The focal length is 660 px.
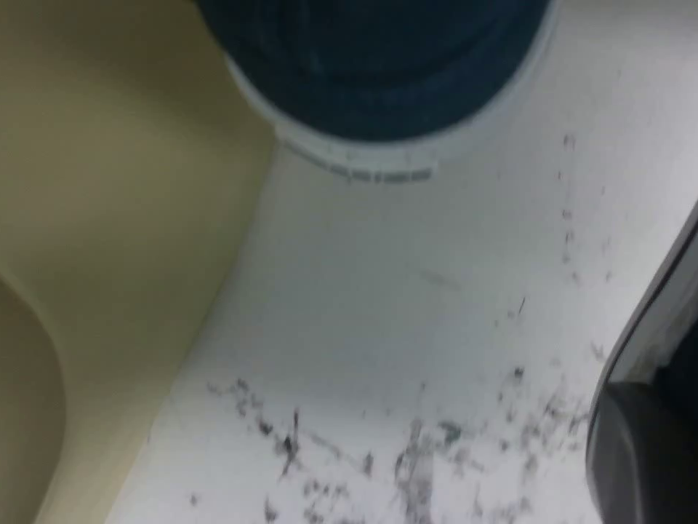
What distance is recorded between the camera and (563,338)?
0.22 metres

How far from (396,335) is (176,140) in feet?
0.32

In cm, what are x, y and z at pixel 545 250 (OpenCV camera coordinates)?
(6.6, -0.4, 22.0)

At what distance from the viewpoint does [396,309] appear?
0.23 meters

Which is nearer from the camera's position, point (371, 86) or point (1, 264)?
point (371, 86)

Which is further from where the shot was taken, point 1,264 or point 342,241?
point 342,241

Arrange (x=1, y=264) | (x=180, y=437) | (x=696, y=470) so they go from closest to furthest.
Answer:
(x=696, y=470), (x=1, y=264), (x=180, y=437)

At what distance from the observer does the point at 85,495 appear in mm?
214

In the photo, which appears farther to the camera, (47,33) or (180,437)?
(180,437)

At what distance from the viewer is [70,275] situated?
176mm

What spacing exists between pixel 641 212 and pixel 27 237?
0.601 ft

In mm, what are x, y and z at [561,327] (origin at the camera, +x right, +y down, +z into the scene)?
(72, 22, 219)

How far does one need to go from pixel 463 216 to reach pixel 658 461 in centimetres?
14.0

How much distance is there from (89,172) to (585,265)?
0.15 meters

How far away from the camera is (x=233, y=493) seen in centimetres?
23.6

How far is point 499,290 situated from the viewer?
222 mm

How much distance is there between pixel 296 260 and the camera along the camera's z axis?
0.763ft

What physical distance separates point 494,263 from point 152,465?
0.14 m

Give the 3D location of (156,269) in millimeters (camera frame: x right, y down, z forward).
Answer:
(-56, 2, 196)

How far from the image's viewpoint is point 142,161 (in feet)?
0.61

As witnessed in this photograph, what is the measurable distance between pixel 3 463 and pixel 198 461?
62 mm

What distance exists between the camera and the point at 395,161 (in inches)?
5.01

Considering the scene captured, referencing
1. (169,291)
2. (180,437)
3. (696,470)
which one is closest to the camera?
(696,470)
